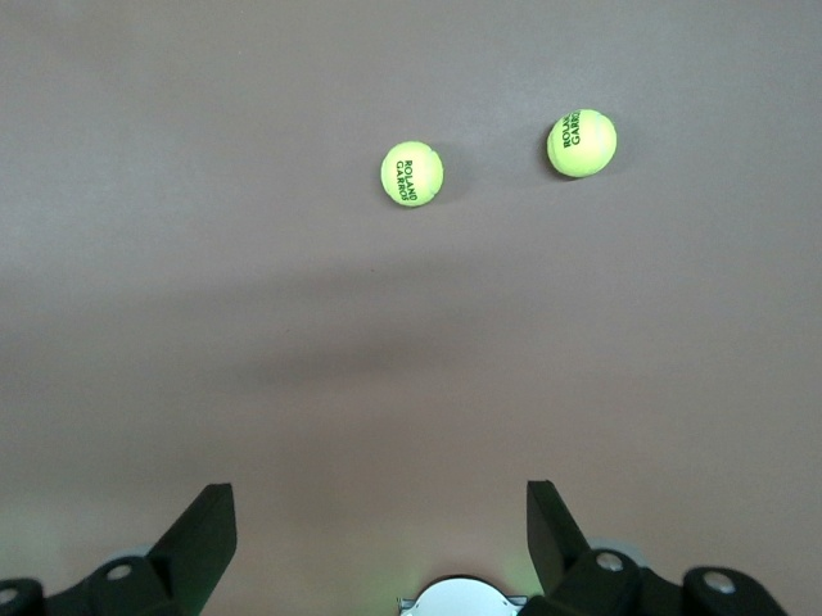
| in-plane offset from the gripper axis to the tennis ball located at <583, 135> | 0.183 m right, then 0.194 m up. |
